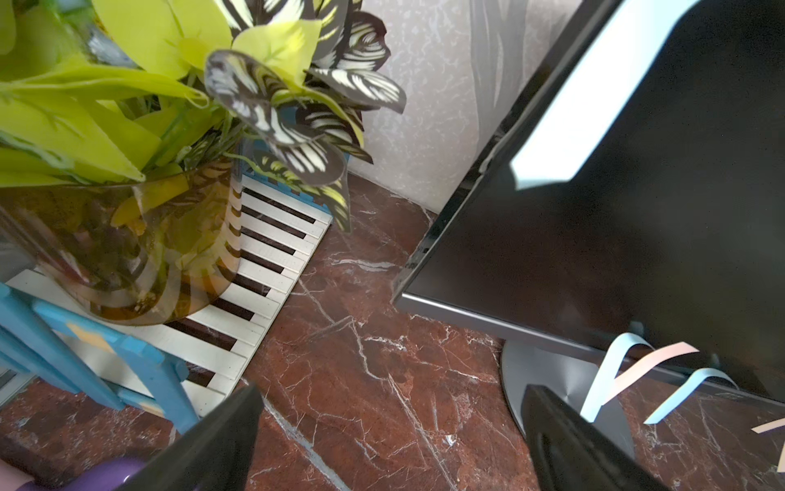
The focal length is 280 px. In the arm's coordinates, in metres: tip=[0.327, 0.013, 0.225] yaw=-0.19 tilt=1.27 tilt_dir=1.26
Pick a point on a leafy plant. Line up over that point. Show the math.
Leafy plant: pixel (137, 86)
Spot straight below the gripper: (303, 480)
Offset right in the picture ~ -0.119 m
Offset up in the picture ~ 0.088 m
Picture right, in the arm's axes = (cos(yaw), sin(yaw)) = (cos(-0.19), sin(-0.19)) = (0.982, -0.189)
Picture up, in the arm's axes = (-sin(yaw), cos(yaw)) = (0.189, 0.982)
Move = offset right * picture right + offset up * picture up = -0.119 * (0.982, -0.189) + 0.088 * (0.189, 0.982) = (-0.100, 0.109) m
Goal = tip + move = (0.327, 0.013) + (-0.100, 0.109) = (0.227, 0.122) m
Length of the move = sqrt((-0.100)**2 + 0.109**2) = 0.148 m
Lined up before the move (within 0.02 m)? 0.148 >= 0.02, so no
